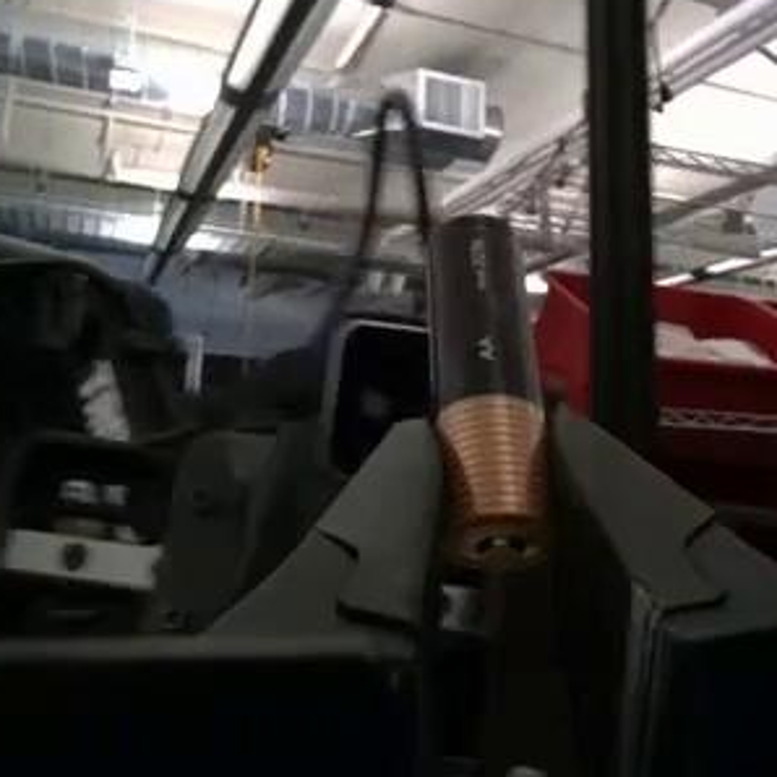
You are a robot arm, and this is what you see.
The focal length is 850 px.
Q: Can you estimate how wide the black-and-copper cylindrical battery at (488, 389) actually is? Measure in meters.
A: 0.012 meters.
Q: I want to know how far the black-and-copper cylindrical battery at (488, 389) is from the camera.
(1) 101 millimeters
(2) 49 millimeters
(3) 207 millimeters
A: (1)
